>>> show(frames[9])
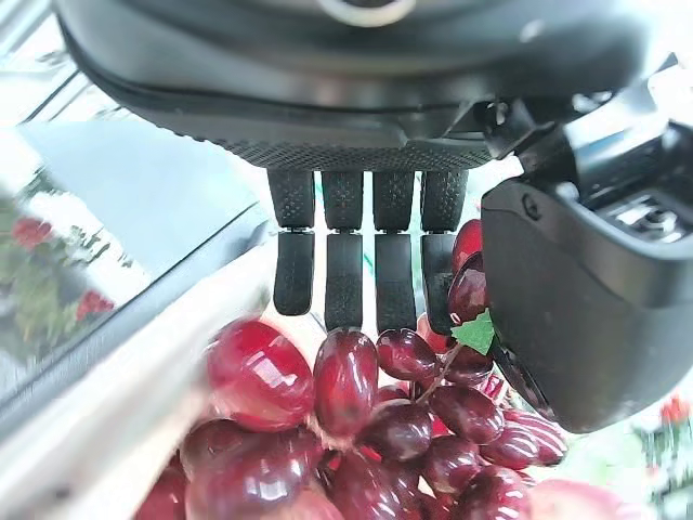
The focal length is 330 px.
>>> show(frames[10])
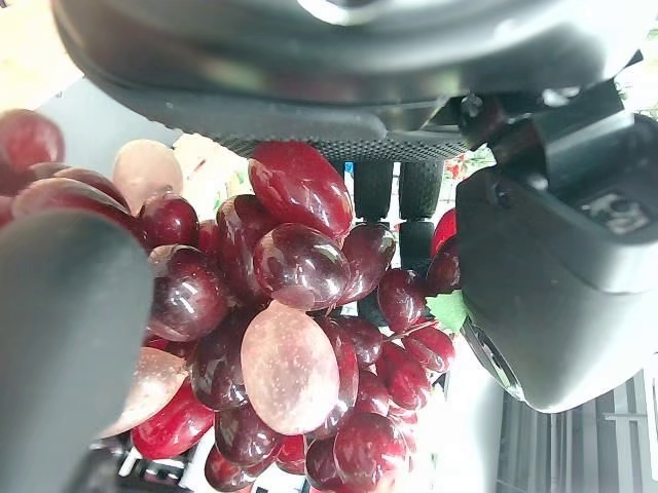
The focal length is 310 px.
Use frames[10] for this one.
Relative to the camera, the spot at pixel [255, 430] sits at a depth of 8.1 cm.
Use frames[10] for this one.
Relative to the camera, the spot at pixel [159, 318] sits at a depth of 7.0 cm.
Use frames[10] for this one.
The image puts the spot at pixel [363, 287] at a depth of 11.1 cm.
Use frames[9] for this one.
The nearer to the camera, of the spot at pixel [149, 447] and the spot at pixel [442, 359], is the spot at pixel [149, 447].
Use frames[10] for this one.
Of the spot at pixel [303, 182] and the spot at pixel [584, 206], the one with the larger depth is the spot at pixel [303, 182].
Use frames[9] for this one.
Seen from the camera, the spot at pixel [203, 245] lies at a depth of 34.5 cm.
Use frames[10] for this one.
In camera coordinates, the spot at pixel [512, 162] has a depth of 6.3 cm.
